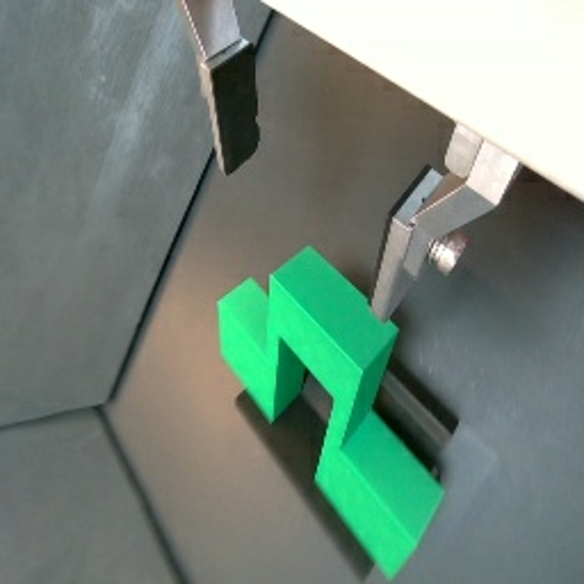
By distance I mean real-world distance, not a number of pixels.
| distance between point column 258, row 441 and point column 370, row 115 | 19.7 centimetres |
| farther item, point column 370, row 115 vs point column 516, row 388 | point column 370, row 115 |
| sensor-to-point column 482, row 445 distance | 21.2 centimetres |
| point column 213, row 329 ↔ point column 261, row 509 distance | 12.2 centimetres |
